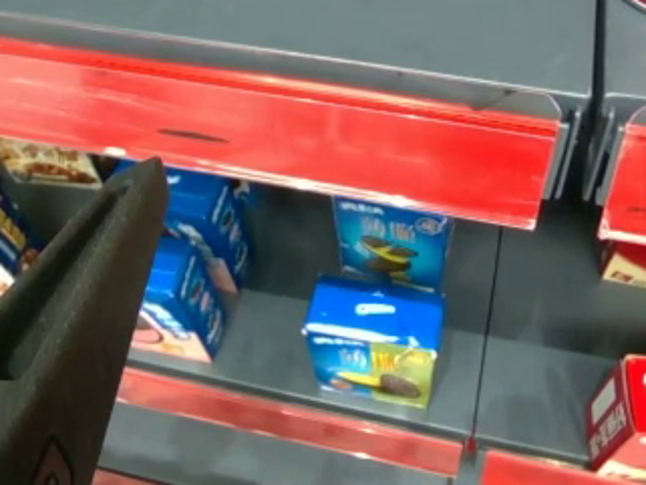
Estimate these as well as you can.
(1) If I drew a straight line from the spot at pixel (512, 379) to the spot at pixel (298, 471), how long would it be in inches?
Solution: 15.1
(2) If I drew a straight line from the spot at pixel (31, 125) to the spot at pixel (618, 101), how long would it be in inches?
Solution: 8.4
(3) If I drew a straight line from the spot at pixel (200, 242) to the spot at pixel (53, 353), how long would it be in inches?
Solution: 18.0
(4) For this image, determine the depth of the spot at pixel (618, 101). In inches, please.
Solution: 7.5
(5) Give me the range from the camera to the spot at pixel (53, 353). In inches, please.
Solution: 3.3
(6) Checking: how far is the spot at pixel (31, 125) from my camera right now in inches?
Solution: 10.3
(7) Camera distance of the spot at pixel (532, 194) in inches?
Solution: 8.3
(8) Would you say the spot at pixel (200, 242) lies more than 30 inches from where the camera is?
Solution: No
